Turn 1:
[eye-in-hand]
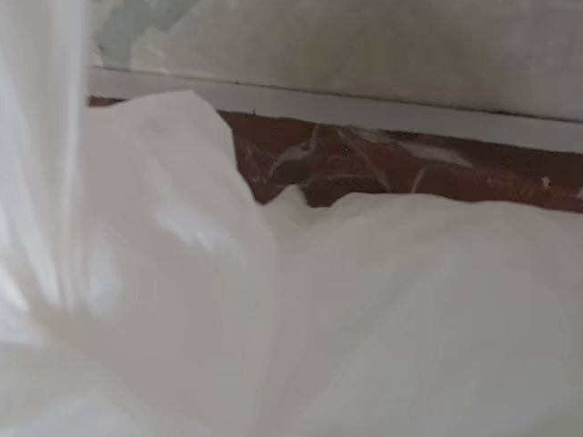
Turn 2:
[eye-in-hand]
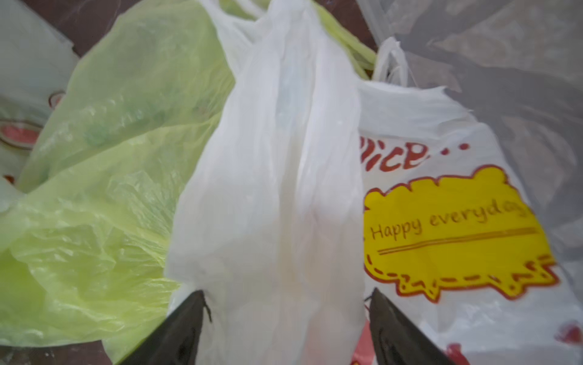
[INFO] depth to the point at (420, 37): 27.7 centimeters
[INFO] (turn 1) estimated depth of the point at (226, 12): 30.6 centimeters
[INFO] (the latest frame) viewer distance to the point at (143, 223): 13.3 centimeters
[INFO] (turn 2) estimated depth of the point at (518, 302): 10.2 centimeters
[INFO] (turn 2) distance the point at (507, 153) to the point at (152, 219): 36.2 centimeters
